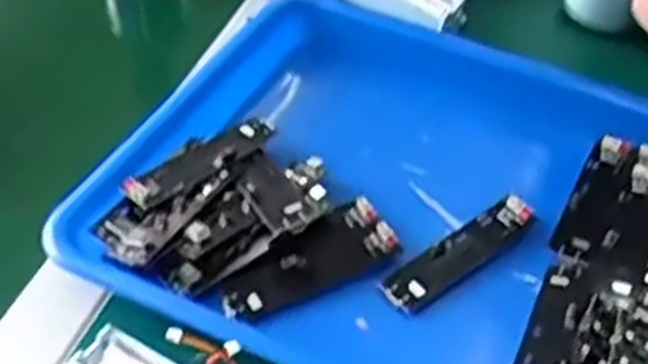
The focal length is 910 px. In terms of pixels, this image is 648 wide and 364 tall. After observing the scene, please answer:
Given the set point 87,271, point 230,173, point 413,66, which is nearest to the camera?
point 87,271

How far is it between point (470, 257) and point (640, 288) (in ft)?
0.279

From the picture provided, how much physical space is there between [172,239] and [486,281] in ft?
0.514

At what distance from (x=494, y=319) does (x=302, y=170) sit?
13.0cm

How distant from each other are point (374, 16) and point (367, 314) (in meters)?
0.212

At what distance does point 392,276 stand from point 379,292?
1.1cm

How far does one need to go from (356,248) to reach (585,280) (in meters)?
0.116

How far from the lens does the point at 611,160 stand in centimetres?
50.0

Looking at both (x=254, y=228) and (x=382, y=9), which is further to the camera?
(x=382, y=9)

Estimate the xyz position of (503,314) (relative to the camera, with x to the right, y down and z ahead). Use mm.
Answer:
(87, 64, 436)

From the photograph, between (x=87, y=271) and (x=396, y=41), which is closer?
(x=87, y=271)

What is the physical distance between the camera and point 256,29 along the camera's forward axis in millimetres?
564

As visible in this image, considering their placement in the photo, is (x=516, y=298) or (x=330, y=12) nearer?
(x=516, y=298)

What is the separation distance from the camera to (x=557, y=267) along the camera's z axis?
45.6cm

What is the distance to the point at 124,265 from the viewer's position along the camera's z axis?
0.433 meters

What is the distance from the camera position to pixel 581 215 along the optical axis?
47.5 cm

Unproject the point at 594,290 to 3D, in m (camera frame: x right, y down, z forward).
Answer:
(0.134, 0.054, 0.441)

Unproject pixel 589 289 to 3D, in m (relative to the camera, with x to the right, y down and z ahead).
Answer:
(0.131, 0.053, 0.442)

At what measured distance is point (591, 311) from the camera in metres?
0.428

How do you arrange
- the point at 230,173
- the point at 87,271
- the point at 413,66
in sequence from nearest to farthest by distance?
the point at 87,271
the point at 230,173
the point at 413,66

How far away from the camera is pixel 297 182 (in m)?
0.479

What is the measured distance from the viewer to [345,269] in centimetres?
46.1

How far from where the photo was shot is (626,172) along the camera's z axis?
491 millimetres
